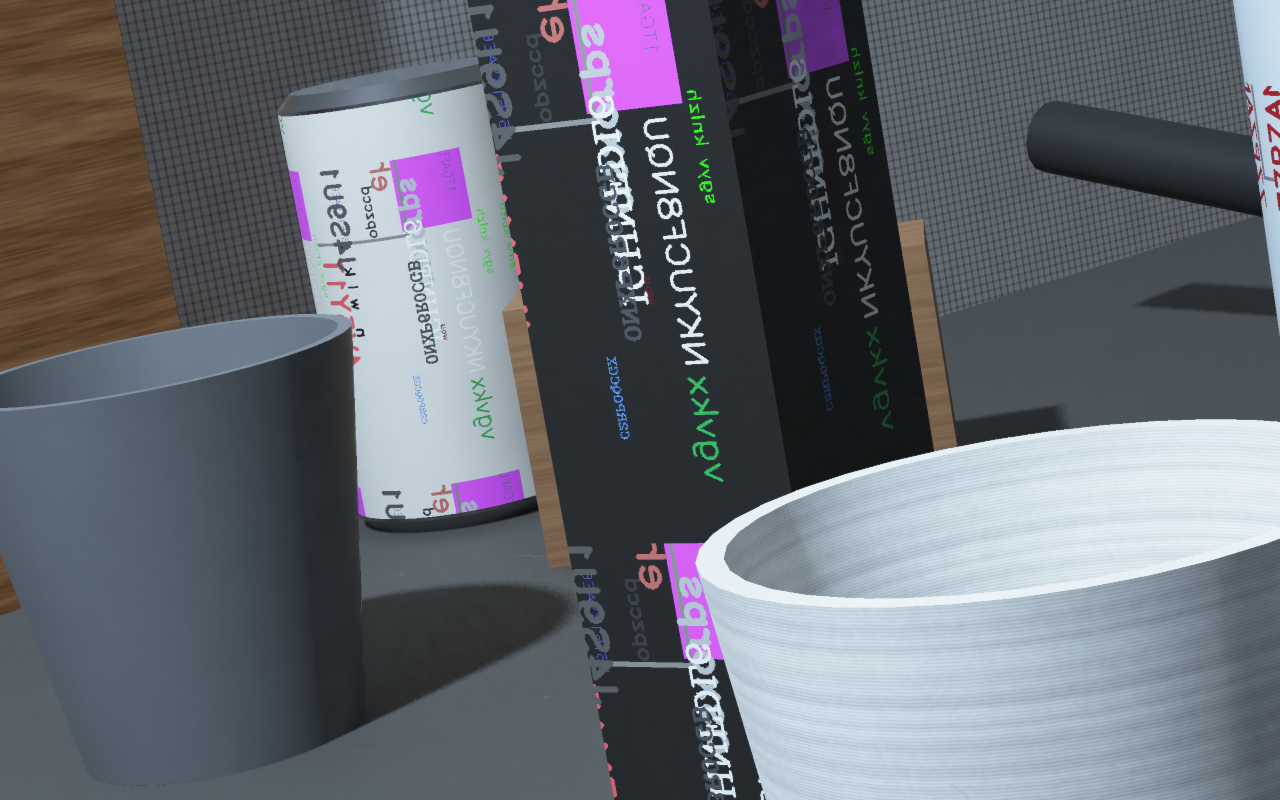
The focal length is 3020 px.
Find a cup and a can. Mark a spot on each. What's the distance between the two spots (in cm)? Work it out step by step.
Cup: pixel (190, 543), depth ~ 60.6 cm
Can: pixel (415, 288), depth ~ 80.6 cm
Difference in the image plane ~ 6.6 cm
Depth difference = 80.6 - 60.6 = 20.0 cm
Straight-line distance = sqrt(difference in the image plane**2 + depth difference**2) = sqrt(6.6**2 + 20.0**2) = 21.1 cm
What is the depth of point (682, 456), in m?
0.445
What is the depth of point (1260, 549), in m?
0.285
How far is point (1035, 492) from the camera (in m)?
0.349
